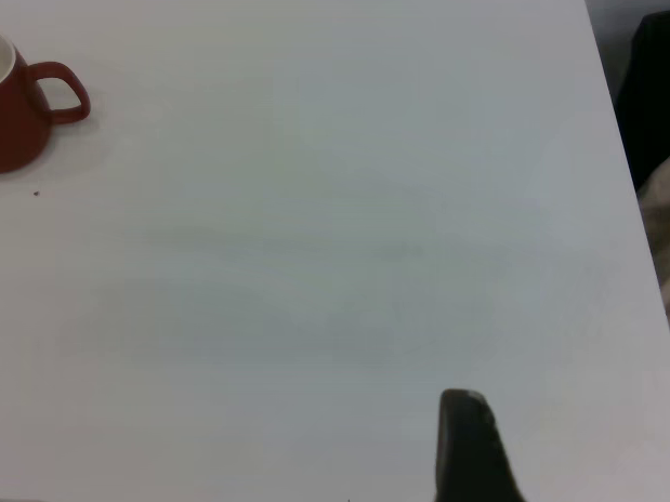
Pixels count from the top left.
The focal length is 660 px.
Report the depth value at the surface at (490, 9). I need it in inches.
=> Approximately 26.4 inches.
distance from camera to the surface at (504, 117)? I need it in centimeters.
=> It's 60.3 centimeters away.
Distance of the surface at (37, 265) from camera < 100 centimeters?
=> Yes.
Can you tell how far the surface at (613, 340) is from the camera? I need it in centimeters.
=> About 50.7 centimeters from the camera.
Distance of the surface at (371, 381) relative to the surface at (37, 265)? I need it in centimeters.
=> Roughly 26.8 centimeters.
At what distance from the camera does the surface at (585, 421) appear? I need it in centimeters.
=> The camera is 47.4 centimeters from the surface at (585, 421).
